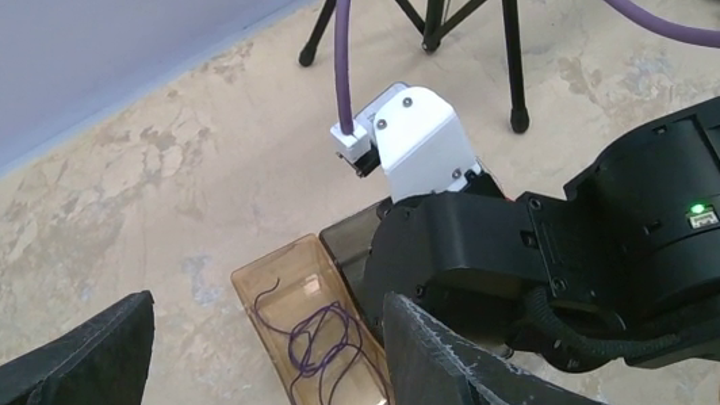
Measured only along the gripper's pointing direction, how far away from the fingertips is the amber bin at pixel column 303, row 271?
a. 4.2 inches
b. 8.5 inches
b.
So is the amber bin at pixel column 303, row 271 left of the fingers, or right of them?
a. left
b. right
b.
